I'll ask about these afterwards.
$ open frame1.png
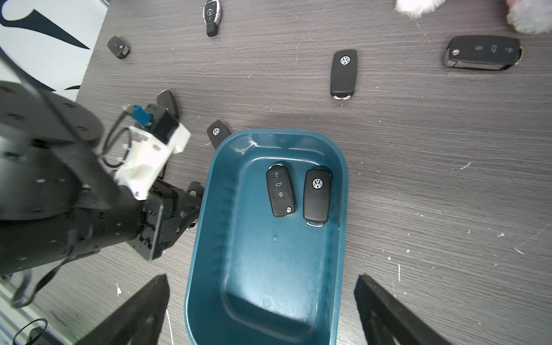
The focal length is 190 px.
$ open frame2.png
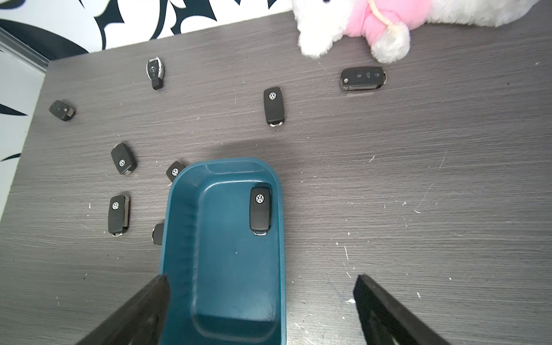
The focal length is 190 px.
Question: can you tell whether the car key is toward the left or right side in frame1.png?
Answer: Right.

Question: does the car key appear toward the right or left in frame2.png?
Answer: Right.

